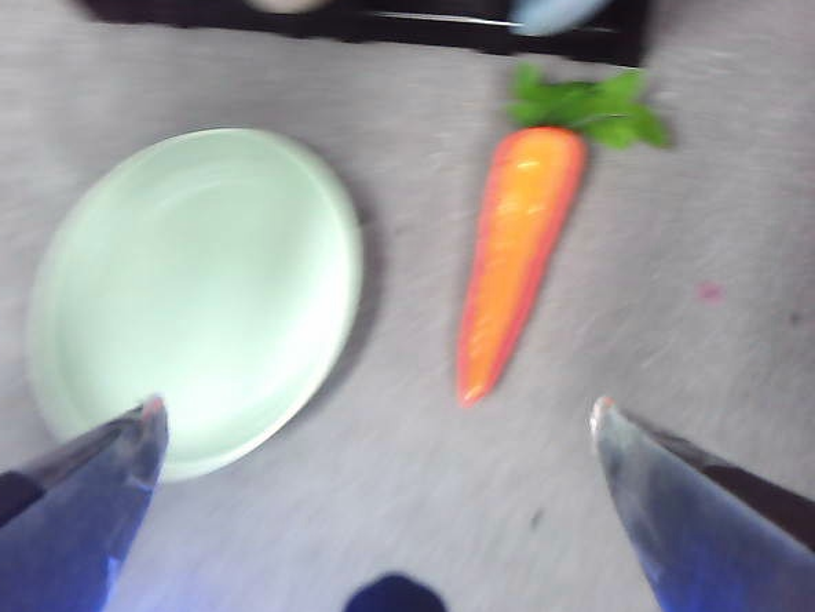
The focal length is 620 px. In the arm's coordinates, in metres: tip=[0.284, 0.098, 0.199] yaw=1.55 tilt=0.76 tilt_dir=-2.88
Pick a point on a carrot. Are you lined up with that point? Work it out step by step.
Carrot: pixel (519, 257)
Spot straight below the gripper: (476, 480)
Gap right in the image ≈ 0.028 m
Gap up in the image ≈ 0.101 m
Image right, in the arm's axes = (cos(yaw), sin(yaw)) = (cos(1.55), sin(1.55)) = (0.021, 1.000)
Image up, in the arm's axes = (-sin(yaw), cos(yaw)) = (-1.000, 0.021)
Move = gap right * image right + gap up * image up = 0.028 * (0.021, 1.000) + 0.101 * (-1.000, 0.021) = (-0.100, 0.030) m
New position = tip + move = (0.284, 0.098) + (-0.100, 0.030) = (0.184, 0.128) m
Distance to move = sqrt((-0.100)^2 + 0.030^2) = 0.104 m
Lined up (within 0.02 m)? 0.104 >= 0.02, so no
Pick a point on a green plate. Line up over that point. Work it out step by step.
Green plate: pixel (197, 291)
Spot straight below the gripper: (476, 480)
Gap right in the image ≈ -0.161 m
Gap up in the image ≈ 0.109 m
Image right, in the arm's axes = (cos(yaw), sin(yaw)) = (cos(1.55), sin(1.55)) = (0.021, 1.000)
Image up, in the arm's axes = (-sin(yaw), cos(yaw)) = (-1.000, 0.021)
Move = gap right * image right + gap up * image up = -0.161 * (0.021, 1.000) + 0.109 * (-1.000, 0.021) = (-0.112, -0.159) m
New position = tip + move = (0.284, 0.098) + (-0.112, -0.159) = (0.172, -0.061) m
Distance to move = sqrt((-0.112)^2 + (-0.159)^2) = 0.194 m
Lined up already (within 0.02 m)? 0.194 >= 0.02, so no
